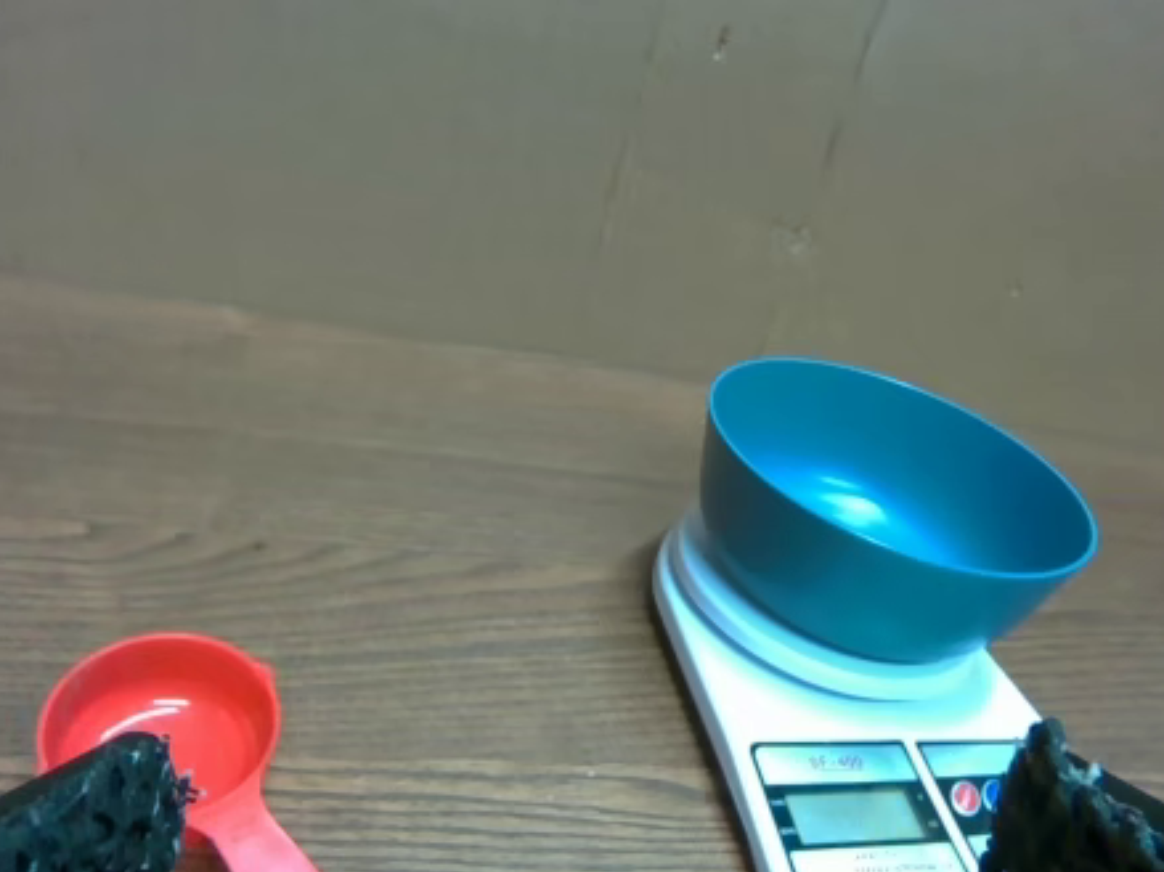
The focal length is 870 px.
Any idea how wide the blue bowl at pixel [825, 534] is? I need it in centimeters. ~13.5 cm
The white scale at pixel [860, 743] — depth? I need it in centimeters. ~32.6 cm
